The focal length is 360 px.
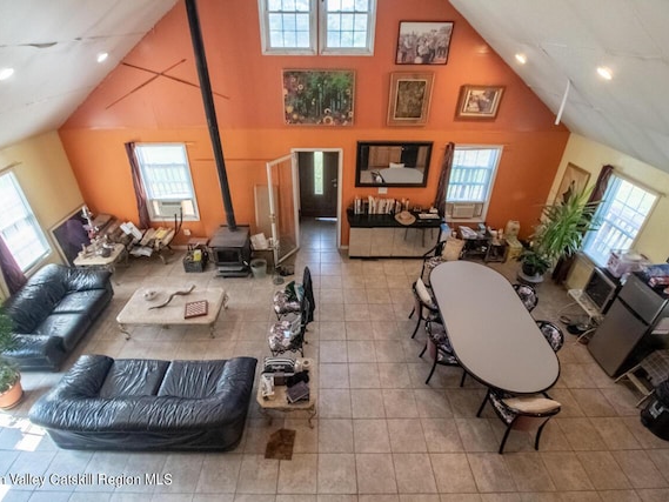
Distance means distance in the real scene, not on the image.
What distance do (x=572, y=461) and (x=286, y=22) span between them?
6650 mm

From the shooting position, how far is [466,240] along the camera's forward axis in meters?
6.86

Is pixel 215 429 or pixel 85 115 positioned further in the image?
pixel 85 115

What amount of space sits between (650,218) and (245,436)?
583 cm

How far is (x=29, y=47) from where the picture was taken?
3457mm

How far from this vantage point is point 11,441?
3834 mm

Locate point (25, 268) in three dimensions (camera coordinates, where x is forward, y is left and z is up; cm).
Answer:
(539, 472, -27)

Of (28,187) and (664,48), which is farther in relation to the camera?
(28,187)

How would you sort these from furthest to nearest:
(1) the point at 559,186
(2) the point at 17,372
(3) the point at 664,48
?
(1) the point at 559,186 > (2) the point at 17,372 > (3) the point at 664,48

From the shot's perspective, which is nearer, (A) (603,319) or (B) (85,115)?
(A) (603,319)

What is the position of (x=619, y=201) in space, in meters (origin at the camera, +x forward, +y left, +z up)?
(5.40, -4.29, 0.75)

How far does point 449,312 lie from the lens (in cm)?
426

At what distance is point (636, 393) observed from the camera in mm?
4442

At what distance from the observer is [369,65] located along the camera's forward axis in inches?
221

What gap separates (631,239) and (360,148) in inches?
169

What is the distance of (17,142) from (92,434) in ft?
14.8

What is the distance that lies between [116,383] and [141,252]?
310 cm

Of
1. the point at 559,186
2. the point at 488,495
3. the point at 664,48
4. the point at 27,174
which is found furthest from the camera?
the point at 559,186

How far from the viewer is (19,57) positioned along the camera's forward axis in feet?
11.4

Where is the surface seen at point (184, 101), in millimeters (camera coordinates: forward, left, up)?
(5815, 2469, 2450)

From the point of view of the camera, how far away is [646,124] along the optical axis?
3904 millimetres

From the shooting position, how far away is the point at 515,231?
697 centimetres

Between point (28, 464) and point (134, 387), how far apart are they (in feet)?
3.87
